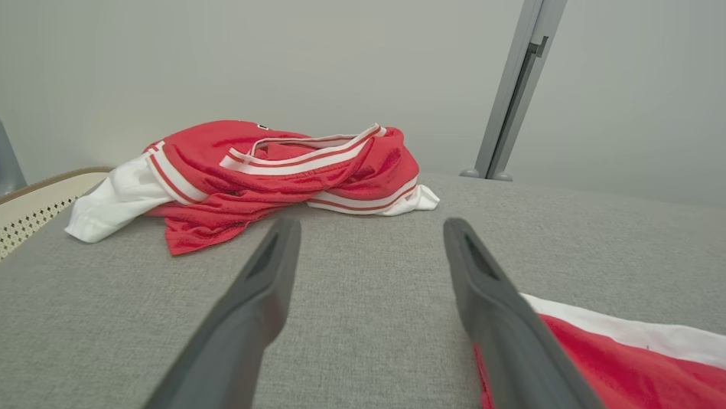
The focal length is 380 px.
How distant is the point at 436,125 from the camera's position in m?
0.703

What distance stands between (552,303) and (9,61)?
983mm

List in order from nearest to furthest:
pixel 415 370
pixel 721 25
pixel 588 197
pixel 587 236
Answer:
pixel 415 370, pixel 587 236, pixel 588 197, pixel 721 25

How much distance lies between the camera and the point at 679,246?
346 millimetres

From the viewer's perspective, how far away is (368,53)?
2.113 ft

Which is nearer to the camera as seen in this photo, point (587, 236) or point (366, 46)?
point (587, 236)

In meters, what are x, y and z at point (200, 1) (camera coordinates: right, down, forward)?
(-0.271, -0.339, 0.622)

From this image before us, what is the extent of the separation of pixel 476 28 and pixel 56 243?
62.5 centimetres

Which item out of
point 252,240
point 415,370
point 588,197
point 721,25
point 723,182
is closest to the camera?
point 415,370

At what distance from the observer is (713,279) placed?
0.996ft

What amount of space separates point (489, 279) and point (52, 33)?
89.1cm

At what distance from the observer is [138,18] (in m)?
0.644

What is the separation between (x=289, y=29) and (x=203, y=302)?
52.9cm

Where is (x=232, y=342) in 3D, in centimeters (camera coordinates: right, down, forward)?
(-2.4, 2.6, 7.0)

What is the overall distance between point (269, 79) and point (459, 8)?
1.154 ft

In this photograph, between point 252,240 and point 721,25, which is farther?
point 721,25

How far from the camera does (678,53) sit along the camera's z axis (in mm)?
589

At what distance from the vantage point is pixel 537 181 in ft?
2.466

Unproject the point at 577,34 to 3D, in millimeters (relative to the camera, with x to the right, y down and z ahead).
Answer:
(361, -287, 597)

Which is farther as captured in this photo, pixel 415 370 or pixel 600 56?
pixel 600 56

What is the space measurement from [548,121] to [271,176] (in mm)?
573

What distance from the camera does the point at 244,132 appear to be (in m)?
0.428

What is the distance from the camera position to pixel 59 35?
669 millimetres
